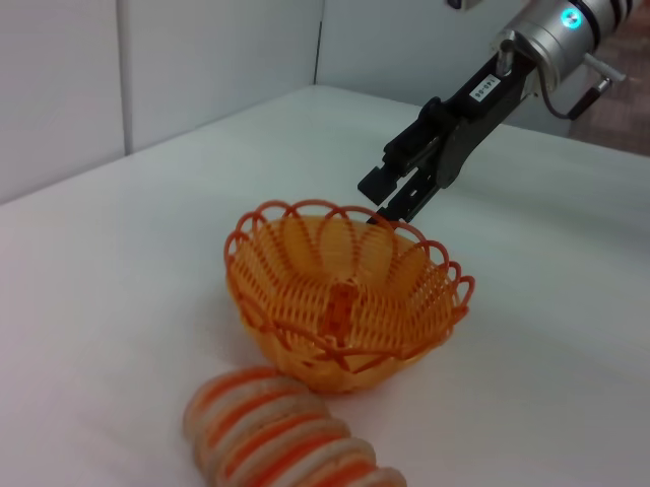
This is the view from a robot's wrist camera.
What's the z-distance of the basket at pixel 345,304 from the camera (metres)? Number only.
0.363
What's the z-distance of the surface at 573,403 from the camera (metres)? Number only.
0.334
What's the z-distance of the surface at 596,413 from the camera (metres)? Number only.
0.328
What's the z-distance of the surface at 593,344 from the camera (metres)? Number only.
0.386
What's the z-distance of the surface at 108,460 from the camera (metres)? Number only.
0.267
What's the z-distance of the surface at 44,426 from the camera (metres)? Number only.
0.280
